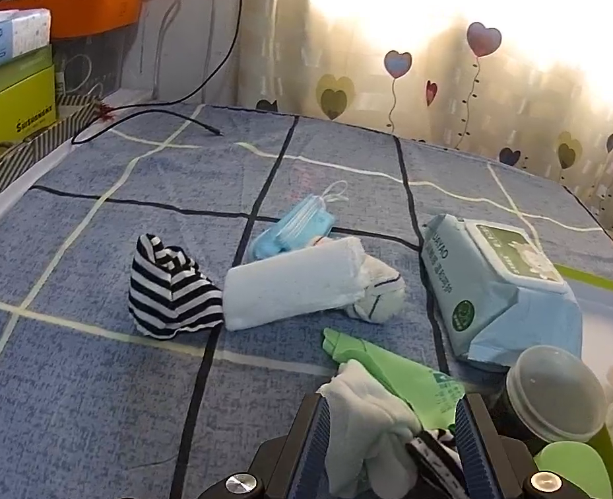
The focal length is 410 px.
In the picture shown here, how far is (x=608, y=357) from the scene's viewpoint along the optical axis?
0.977 ft

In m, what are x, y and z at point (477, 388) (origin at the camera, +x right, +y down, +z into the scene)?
(0.119, 0.097, 0.256)

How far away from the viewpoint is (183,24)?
0.662 metres

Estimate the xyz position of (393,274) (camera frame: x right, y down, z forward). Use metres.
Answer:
(0.063, 0.018, 0.288)

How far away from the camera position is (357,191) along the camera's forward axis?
46.5 cm

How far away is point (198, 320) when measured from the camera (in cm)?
26.7

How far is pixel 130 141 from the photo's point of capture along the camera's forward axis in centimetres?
49.2

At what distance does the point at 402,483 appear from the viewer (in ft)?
0.567

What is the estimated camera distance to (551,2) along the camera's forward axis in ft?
1.755

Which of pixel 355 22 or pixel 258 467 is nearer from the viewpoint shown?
pixel 258 467

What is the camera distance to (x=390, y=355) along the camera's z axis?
10.08 inches

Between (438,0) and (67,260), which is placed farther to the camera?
(438,0)

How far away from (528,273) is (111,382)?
0.293 m

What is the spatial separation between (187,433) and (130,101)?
0.634 m

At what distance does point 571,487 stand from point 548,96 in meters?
0.758

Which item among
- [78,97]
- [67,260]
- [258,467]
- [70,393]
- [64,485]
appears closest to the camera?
[258,467]

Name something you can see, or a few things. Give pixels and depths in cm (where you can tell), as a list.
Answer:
- lidded clear jar (557, 394)
- green container (573, 467): 15.0 cm
- green cloth (392, 368): 24.6 cm
- white cloth roll (293, 289): 26.7 cm
- pale sock (372, 441): 17.6 cm
- striped sock (438, 454): 16.8 cm

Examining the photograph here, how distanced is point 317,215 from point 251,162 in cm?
16.0
